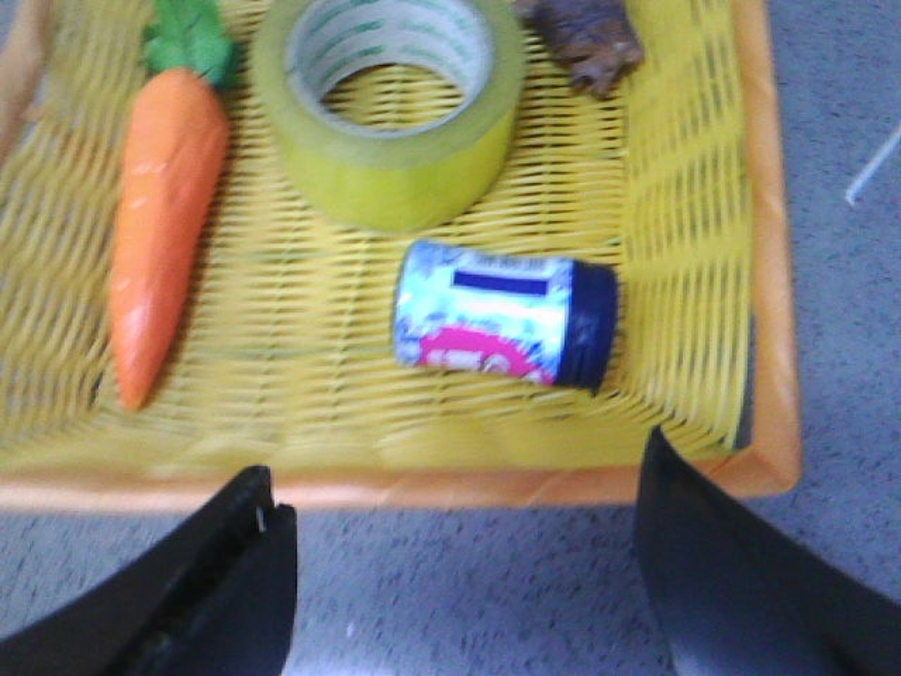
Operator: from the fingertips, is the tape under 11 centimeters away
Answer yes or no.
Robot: No
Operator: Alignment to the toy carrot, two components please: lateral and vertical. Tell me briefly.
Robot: 12.0 centimeters left and 1.3 centimeters up.
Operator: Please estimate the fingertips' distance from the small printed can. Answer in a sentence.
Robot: The small printed can is 13.3 centimeters away.
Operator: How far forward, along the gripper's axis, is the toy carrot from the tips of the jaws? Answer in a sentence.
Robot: I'd say 18.2 centimeters.
